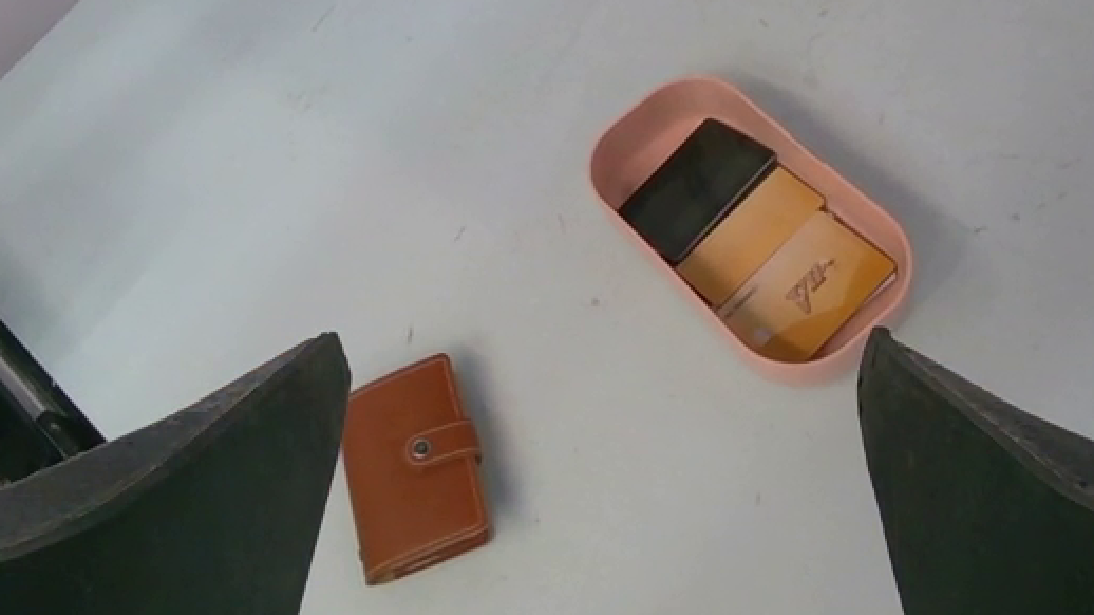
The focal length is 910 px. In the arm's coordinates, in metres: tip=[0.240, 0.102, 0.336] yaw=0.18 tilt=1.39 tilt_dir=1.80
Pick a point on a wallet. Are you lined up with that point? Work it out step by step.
Wallet: pixel (412, 453)
Spot straight below the gripper: (780, 603)
Offset right in the picture ≈ -0.184 m
Offset up in the picture ≈ 0.078 m
Picture right, in the arm's axes = (cos(yaw), sin(yaw)) = (cos(0.18), sin(0.18)) = (0.984, 0.179)
Picture up, in the arm's axes = (-sin(yaw), cos(yaw)) = (-0.179, 0.984)
Move = offset right × picture right + offset up × picture up = -0.184 × (0.984, 0.179) + 0.078 × (-0.179, 0.984) = (-0.195, 0.044) m
Goal = tip + move = (0.240, 0.102) + (-0.195, 0.044) = (0.045, 0.146) m
Length of the move = √((-0.195)² + 0.044²) = 0.200 m
Lined up (within 0.02 m)? 0.200 ≥ 0.02, so no
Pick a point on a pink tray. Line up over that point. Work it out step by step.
Pink tray: pixel (655, 125)
Spot straight below the gripper: (780, 603)
Offset right in the picture ≈ -0.047 m
Offset up in the picture ≈ 0.267 m
Picture right, in the arm's axes = (cos(yaw), sin(yaw)) = (cos(0.18), sin(0.18)) = (0.984, 0.179)
Picture up, in the arm's axes = (-sin(yaw), cos(yaw)) = (-0.179, 0.984)
Move = offset right × picture right + offset up × picture up = -0.047 × (0.984, 0.179) + 0.267 × (-0.179, 0.984) = (-0.094, 0.254) m
Goal = tip + move = (0.240, 0.102) + (-0.094, 0.254) = (0.146, 0.356) m
Length of the move = √((-0.094)² + 0.254²) = 0.271 m
Already lined up (within 0.02 m)? 0.271 ≥ 0.02, so no
